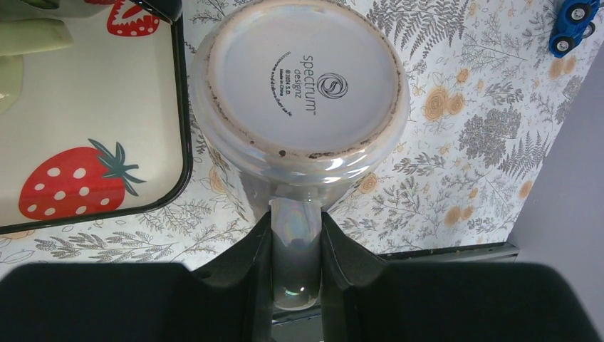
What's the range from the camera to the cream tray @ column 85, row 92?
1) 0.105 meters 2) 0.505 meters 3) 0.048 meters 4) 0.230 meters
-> 4
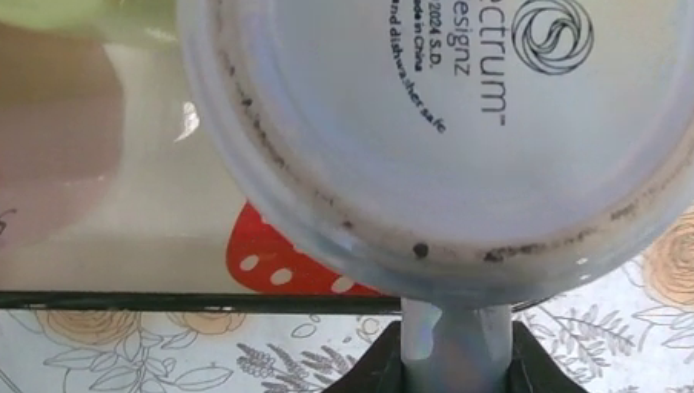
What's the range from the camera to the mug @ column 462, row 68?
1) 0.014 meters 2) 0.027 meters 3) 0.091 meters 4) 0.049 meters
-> 3
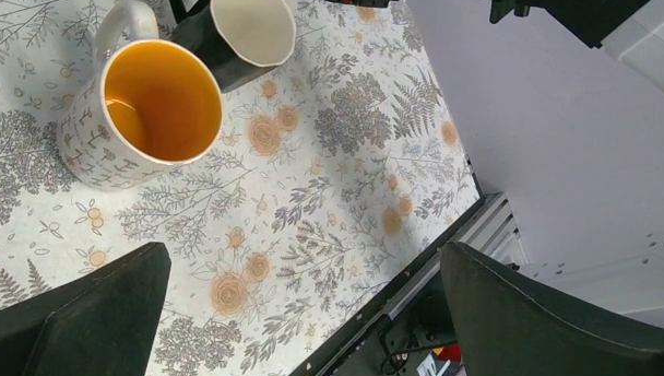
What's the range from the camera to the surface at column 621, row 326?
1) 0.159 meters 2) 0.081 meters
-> 2
